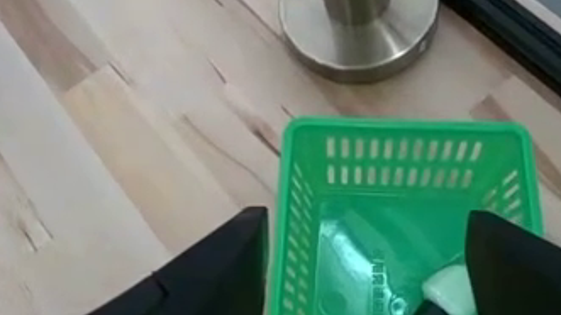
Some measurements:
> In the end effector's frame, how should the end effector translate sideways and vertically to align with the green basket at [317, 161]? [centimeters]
Left: 1.0 cm, then down: 5.4 cm
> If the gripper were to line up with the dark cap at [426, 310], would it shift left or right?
Right
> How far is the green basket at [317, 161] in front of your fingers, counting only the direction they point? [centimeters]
~16.1 cm
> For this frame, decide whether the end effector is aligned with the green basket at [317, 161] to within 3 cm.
Nope
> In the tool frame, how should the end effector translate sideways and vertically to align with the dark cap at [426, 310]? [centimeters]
Right: 4.2 cm, then down: 11.3 cm
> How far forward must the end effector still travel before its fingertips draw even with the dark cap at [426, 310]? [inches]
~4.7 in
